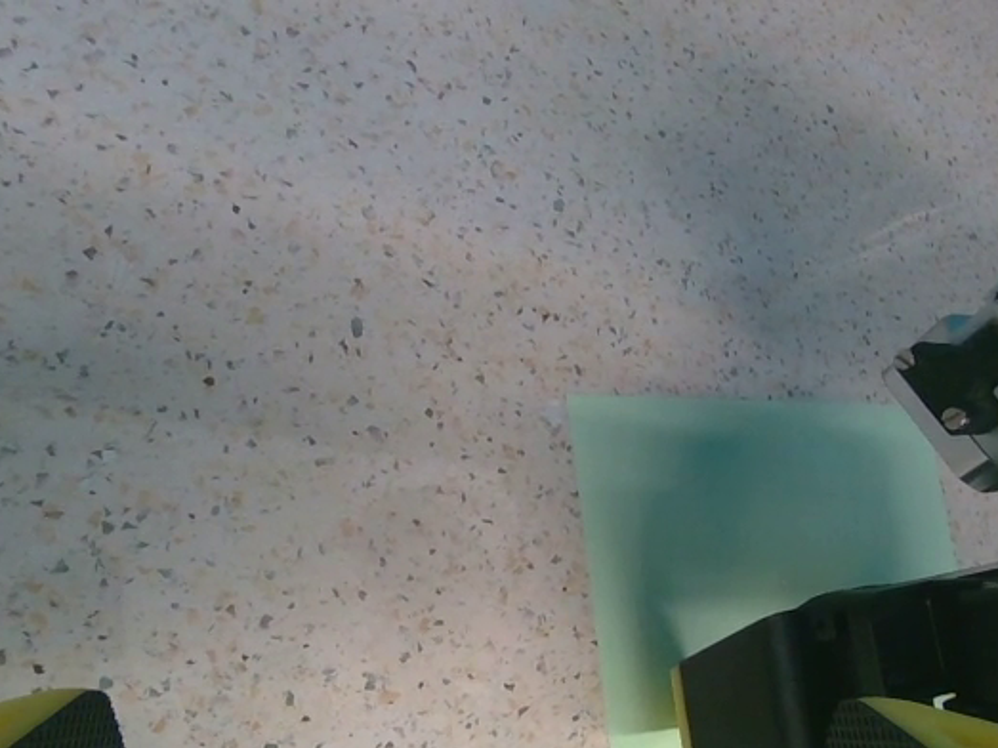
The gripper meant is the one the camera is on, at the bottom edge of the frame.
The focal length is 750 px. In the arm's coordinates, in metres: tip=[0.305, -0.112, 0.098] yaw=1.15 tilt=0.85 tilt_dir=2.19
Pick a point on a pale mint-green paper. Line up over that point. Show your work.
Pale mint-green paper: pixel (731, 510)
Spot straight below the gripper: (278, 685)
Error right in the picture ≈ 0.148 m
Error up in the picture ≈ 0.053 m
Picture right, in the arm's axes = (cos(yaw), sin(yaw)) = (cos(1.15), sin(1.15)) = (0.408, 0.913)
Picture up, in the arm's axes = (-sin(yaw), cos(yaw)) = (-0.913, 0.408)
Move = error right × picture right + error up × picture up = 0.148 × (0.408, 0.913) + 0.053 × (-0.913, 0.408) = (0.012, 0.157) m
New position = tip + move = (0.305, -0.112) + (0.012, 0.157) = (0.317, 0.045) m
Length of the move = √(0.012² + 0.157²) = 0.157 m
Already lined up (within 0.02 m)? 0.157 ≥ 0.02, so no
